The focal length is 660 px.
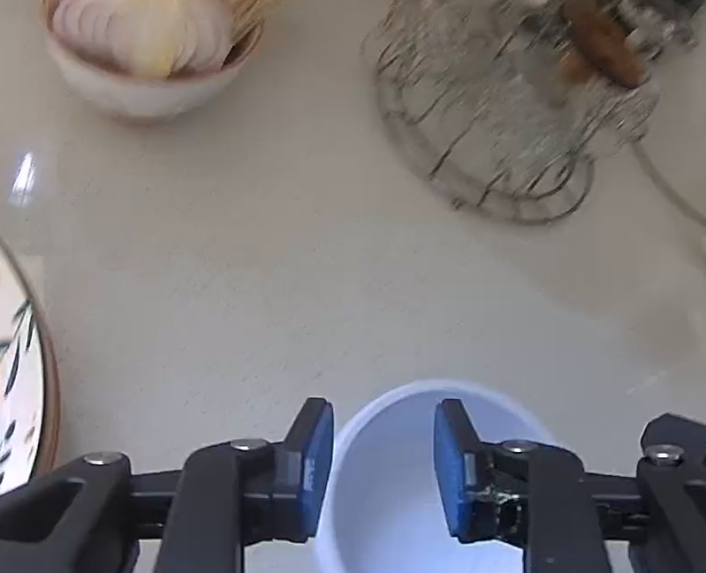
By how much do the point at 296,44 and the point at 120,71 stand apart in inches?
6.48

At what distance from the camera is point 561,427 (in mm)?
355

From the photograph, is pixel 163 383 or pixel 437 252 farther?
pixel 437 252

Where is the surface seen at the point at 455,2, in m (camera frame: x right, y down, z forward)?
(0.056, -0.157, 0.340)

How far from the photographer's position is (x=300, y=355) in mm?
322

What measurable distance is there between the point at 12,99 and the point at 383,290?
236mm

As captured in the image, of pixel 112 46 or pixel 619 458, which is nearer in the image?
pixel 112 46

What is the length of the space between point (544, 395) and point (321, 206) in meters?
0.17

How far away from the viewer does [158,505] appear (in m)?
0.10

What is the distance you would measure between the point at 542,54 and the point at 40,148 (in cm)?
27.1

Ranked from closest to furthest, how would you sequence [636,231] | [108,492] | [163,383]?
[108,492] → [163,383] → [636,231]

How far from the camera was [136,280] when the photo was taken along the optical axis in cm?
31.0

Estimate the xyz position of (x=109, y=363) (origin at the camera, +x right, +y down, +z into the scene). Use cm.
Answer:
(-11.1, 3.5, 28.7)

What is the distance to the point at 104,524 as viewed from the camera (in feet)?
0.27

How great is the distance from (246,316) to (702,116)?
0.36 metres

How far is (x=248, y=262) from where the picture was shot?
33.6cm

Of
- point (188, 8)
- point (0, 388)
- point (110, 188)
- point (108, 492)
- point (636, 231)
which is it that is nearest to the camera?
point (108, 492)

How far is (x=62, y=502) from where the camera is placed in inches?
3.44

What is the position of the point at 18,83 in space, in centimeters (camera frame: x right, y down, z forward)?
(-19.4, -11.5, 33.5)

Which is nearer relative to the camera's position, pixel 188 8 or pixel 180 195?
pixel 188 8

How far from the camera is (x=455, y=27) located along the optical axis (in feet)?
1.13

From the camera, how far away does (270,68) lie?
0.41m

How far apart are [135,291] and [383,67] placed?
9.14 inches
